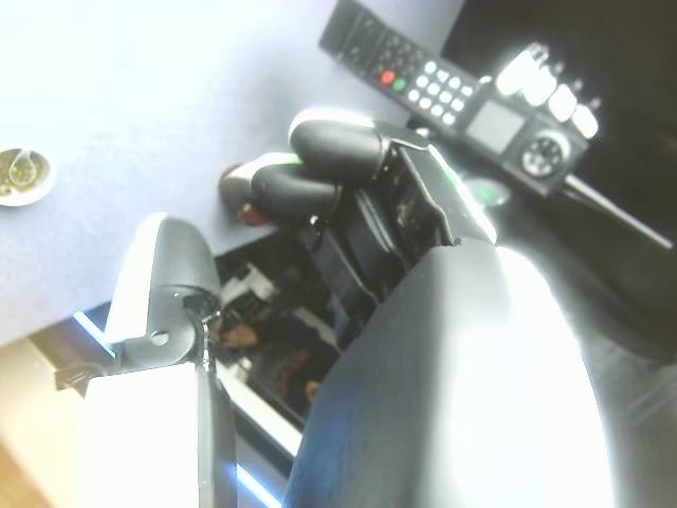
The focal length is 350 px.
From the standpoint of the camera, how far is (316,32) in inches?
13.04
